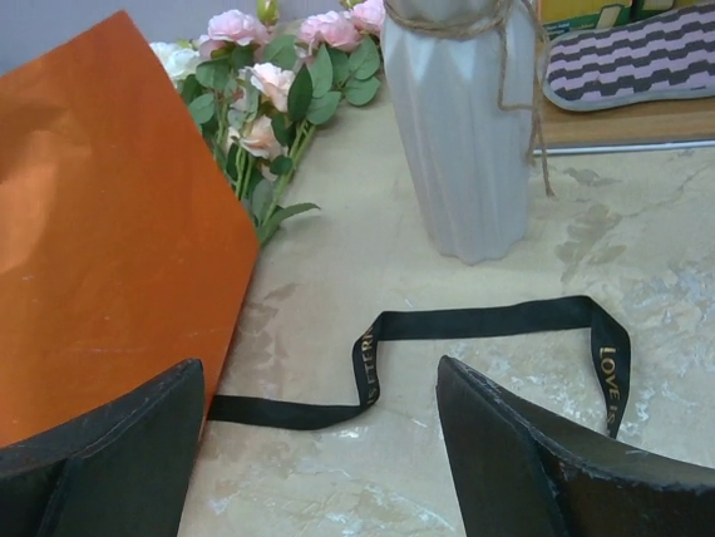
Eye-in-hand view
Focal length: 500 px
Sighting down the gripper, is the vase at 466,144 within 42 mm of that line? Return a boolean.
False
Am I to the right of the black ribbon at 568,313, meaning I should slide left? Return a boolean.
False
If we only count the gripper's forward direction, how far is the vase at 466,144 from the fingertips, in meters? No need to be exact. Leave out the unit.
0.17
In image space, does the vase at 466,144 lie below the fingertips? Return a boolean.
False
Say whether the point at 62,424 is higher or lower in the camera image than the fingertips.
Lower
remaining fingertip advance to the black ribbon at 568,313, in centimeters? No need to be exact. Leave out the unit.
15
